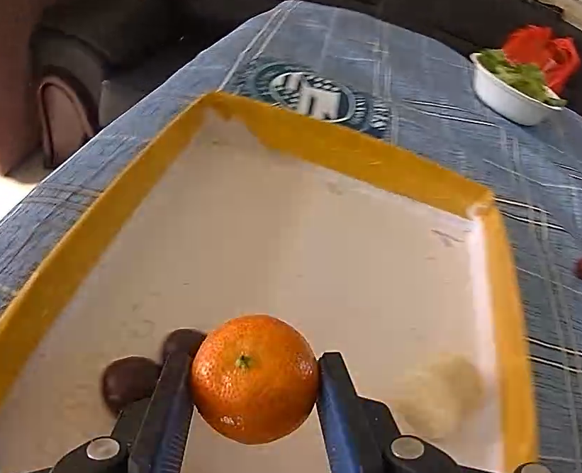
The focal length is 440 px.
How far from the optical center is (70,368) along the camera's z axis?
0.562 ft

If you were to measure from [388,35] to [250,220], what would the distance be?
51.9 cm

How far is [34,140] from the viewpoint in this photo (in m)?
1.313

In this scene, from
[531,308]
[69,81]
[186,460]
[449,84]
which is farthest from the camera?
[69,81]

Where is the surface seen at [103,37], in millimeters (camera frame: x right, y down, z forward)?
(-532, -587, 1092)

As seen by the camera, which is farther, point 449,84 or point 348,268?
point 449,84

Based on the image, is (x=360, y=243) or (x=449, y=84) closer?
(x=360, y=243)

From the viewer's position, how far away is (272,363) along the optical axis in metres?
0.104

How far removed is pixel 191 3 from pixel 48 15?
1.716 feet

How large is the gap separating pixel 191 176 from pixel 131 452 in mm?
231

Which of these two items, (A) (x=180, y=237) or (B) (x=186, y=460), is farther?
(A) (x=180, y=237)

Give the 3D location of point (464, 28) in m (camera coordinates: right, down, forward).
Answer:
(0.624, -0.733, 1.335)

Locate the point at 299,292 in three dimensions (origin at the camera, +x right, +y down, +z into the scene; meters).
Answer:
(0.005, 0.031, 0.243)

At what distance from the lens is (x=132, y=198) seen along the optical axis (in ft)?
0.778

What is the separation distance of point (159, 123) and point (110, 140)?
0.043 metres

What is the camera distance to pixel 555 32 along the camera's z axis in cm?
128.8

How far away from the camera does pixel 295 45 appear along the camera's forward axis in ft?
1.683

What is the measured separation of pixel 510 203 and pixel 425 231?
13.0 cm

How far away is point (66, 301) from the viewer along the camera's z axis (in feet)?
0.619

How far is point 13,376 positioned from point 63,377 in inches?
0.92

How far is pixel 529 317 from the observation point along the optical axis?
281 millimetres

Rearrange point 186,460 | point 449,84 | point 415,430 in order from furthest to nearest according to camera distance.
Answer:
point 449,84 > point 415,430 > point 186,460

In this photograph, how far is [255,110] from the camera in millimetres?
312
